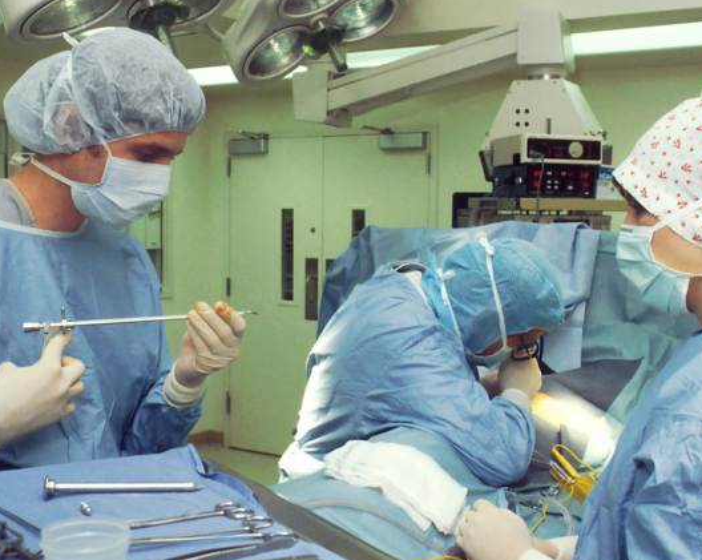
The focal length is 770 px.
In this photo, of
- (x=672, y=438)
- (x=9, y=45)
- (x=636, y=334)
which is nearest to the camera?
(x=672, y=438)

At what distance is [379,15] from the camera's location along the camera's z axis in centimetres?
209

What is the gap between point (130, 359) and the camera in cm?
156

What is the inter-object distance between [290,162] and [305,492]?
3594 millimetres

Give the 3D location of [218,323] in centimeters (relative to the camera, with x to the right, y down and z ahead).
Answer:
(-25, 8, 147)

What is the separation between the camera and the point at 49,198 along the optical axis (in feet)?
4.89

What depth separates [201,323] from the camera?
1467 millimetres

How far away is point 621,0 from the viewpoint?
300 centimetres

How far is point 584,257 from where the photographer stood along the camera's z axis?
7.22ft

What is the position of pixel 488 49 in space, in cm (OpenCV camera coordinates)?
(45, -75, 250)

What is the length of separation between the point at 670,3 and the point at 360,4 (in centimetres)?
154

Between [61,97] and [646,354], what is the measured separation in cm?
160

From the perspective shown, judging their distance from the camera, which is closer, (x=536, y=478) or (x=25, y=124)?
(x=25, y=124)

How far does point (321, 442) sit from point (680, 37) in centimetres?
254

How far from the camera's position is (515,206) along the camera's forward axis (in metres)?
2.66

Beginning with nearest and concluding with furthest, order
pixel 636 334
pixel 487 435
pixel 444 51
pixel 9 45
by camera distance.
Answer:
pixel 487 435 < pixel 636 334 < pixel 444 51 < pixel 9 45

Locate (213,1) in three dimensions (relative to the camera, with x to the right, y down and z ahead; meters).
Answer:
(-0.32, -0.65, 1.80)

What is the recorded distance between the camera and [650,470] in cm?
108

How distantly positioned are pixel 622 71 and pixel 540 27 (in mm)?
1789

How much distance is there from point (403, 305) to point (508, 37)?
41.4 inches

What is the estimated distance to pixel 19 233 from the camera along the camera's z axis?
143 centimetres

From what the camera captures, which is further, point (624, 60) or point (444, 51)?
point (624, 60)

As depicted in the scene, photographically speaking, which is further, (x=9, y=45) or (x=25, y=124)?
(x=9, y=45)
